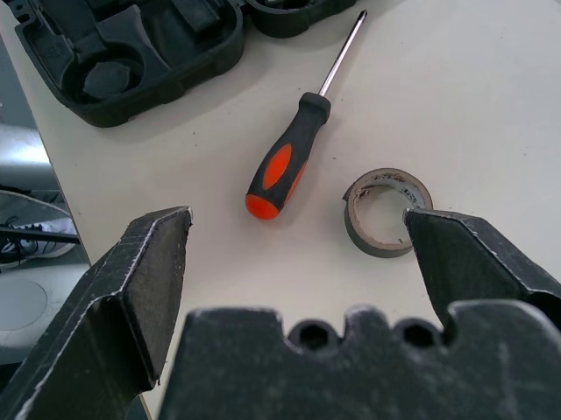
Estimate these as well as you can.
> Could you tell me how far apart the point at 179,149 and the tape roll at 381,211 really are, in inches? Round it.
Approximately 5 inches.
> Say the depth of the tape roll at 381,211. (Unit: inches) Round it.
I'd say 8 inches.
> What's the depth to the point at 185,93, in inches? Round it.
About 10 inches from the camera.
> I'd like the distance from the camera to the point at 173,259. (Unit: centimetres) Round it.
9 centimetres from the camera.
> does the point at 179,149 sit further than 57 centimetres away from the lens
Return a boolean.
False
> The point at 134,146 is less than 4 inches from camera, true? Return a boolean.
False
